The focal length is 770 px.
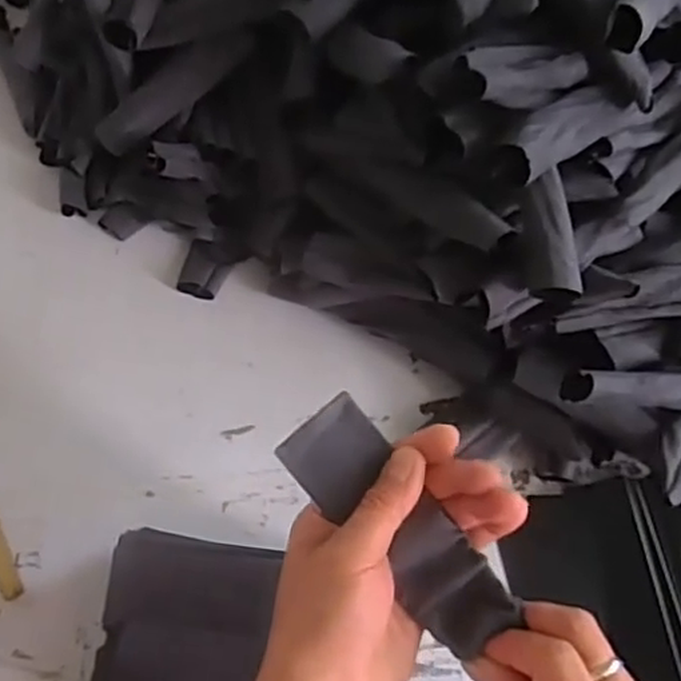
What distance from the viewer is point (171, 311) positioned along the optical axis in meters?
0.633

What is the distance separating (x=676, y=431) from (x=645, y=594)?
0.110 m

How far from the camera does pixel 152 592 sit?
1.458 feet

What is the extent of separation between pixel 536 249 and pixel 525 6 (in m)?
0.147

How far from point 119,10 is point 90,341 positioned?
257 millimetres

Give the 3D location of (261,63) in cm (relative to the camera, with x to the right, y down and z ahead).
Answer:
(-6.3, -21.9, 60.7)

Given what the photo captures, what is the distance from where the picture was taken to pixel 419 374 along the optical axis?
619 mm

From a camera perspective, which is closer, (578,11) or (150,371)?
(578,11)

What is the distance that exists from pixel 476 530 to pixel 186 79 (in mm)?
420

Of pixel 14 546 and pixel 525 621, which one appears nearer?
pixel 525 621

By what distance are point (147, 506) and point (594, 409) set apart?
12.66 inches

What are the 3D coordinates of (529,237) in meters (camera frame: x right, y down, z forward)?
(0.120, -0.066, 0.500)

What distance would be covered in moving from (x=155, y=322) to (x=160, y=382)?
0.054m

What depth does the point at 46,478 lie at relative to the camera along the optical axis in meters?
0.559

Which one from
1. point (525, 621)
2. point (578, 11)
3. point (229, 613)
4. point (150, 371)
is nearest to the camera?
point (525, 621)

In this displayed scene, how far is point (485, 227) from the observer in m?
0.497

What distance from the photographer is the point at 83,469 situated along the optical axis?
56.6 centimetres

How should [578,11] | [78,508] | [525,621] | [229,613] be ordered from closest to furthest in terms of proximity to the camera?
[525,621], [229,613], [578,11], [78,508]

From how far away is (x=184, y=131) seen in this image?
0.610 metres

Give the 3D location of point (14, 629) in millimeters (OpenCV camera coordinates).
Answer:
(-217, 192, 503)

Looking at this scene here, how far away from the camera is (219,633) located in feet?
1.408

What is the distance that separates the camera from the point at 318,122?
561 mm

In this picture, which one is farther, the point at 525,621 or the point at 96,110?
the point at 96,110
